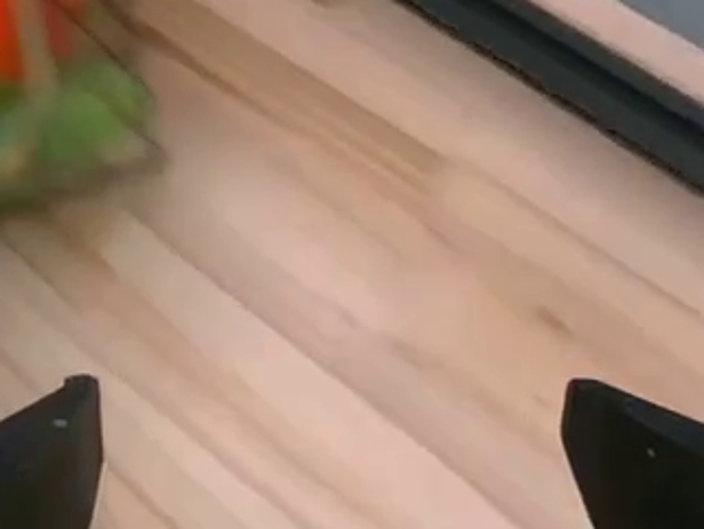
As far as I can tell, the spot at pixel column 20, row 233 is 31.1 centimetres from the camera.
Relative to the camera, the spot at pixel column 369, row 365 sits at a depth of 28.0 centimetres.
The range from the camera to the spot at pixel column 7, row 385 is 30.7 centimetres.
Of the spot at pixel column 117, row 82 and the spot at pixel column 226, row 60, the shallower in depth is the spot at pixel column 117, row 82.
